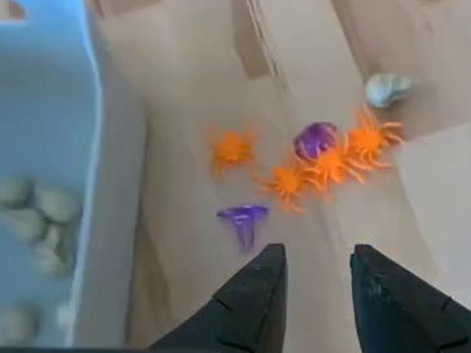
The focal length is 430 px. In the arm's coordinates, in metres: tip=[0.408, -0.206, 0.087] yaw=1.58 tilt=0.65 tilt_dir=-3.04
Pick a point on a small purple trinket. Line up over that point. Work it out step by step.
Small purple trinket: pixel (242, 216)
Going straight down, the gripper lands at: (321, 292)
Error right in the picture ≈ -0.037 m
Error up in the picture ≈ 0.035 m
Picture right, in the arm's axes = (cos(yaw), sin(yaw)) = (cos(1.58), sin(1.58)) = (-0.009, 1.000)
Picture up, in the arm's axes = (-sin(yaw), cos(yaw)) = (-1.000, -0.009)
Move = error right × picture right + error up × picture up = -0.037 × (-0.009, 1.000) + 0.035 × (-1.000, -0.009) = (-0.035, -0.037) m
New position = tip + move = (0.408, -0.206) + (-0.035, -0.037) = (0.373, -0.243) m
Distance to move = √((-0.035)² + (-0.037)²) = 0.051 m
Lined up already (within 0.02 m)? 0.051 ≥ 0.02, so no
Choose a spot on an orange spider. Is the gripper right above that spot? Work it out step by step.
Orange spider: pixel (369, 137)
Going straight down, the gripper lands at: (321, 292)
Error right in the picture ≈ 0.026 m
Error up in the picture ≈ 0.073 m
Picture right, in the arm's axes = (cos(yaw), sin(yaw)) = (cos(1.58), sin(1.58)) = (-0.009, 1.000)
Picture up, in the arm's axes = (-sin(yaw), cos(yaw)) = (-1.000, -0.009)
Move = error right × picture right + error up × picture up = 0.026 × (-0.009, 1.000) + 0.073 × (-1.000, -0.009) = (-0.073, 0.025) m
New position = tip + move = (0.408, -0.206) + (-0.073, 0.025) = (0.335, -0.181) m
Distance to move = √((-0.073)² + 0.025²) = 0.077 m
Lined up (within 0.02 m)? 0.077 ≥ 0.02, so no
